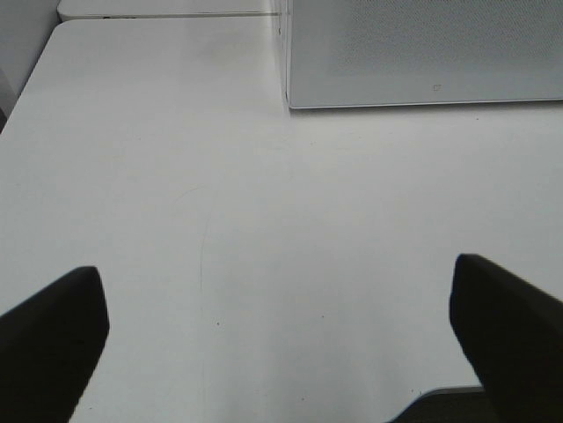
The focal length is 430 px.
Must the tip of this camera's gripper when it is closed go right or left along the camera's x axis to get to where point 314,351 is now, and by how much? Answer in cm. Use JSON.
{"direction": "right", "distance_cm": 2.9}

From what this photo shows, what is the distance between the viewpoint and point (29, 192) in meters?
0.484

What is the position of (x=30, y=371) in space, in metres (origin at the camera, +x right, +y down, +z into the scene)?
(-0.050, 0.036, 0.087)

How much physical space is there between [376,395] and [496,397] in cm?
26.8

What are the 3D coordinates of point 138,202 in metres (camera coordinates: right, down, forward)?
(-0.154, 0.011, 0.475)

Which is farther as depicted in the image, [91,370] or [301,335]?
[301,335]

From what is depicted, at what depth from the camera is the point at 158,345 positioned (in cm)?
37.2

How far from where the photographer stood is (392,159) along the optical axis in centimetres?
51.5

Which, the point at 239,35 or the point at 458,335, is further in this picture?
the point at 239,35

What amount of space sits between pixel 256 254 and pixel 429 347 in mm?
176

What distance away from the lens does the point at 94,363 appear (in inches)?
4.52

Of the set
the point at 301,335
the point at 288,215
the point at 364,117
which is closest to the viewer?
the point at 301,335

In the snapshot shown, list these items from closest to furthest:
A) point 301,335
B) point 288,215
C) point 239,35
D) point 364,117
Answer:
point 301,335
point 288,215
point 364,117
point 239,35

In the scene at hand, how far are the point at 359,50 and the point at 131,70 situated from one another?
1.106 ft

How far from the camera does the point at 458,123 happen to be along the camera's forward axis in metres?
0.554

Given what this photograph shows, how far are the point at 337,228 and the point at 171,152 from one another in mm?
223

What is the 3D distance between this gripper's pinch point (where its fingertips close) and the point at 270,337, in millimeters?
271

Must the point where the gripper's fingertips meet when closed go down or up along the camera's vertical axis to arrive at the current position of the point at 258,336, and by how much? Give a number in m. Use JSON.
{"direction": "down", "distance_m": 0.092}

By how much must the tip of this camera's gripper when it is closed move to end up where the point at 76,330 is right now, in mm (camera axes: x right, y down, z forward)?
(-49, 1, -16)

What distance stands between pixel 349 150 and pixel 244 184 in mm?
137

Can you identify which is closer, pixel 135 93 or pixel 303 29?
pixel 303 29

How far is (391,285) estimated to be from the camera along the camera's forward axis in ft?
1.339

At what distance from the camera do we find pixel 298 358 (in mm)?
364

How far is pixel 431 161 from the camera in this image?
51.1 cm

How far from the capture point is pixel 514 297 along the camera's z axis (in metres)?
0.094

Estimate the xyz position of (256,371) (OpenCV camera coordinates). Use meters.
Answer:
(-0.019, 0.146, 0.357)

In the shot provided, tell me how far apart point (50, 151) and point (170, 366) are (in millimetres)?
315
